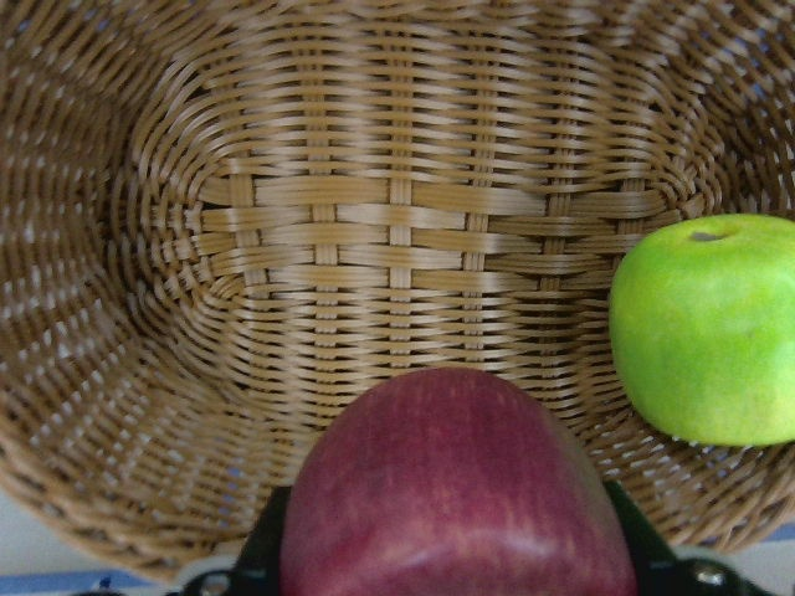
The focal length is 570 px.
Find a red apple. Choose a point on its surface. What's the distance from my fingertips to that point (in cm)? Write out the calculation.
Where the fingertips would meet: pixel (443, 509), depth ≈ 16.0 cm
Red apple: pixel (445, 487), depth ≈ 10.5 cm
Ahead = object depth - fingertip depth = 10.5 - 16.0 = -5.5 cm
Right of the fingertips ≈ -0.3 cm
Down from the fingertips ≈ -2.5 cm
Distance = √(ahead² + right² + down²) = √((-5.5)² + (-0.3)² + (-2.5)²) = 6.0 cm
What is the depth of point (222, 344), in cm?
23.7
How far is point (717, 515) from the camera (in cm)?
22.2
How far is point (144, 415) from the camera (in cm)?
21.9
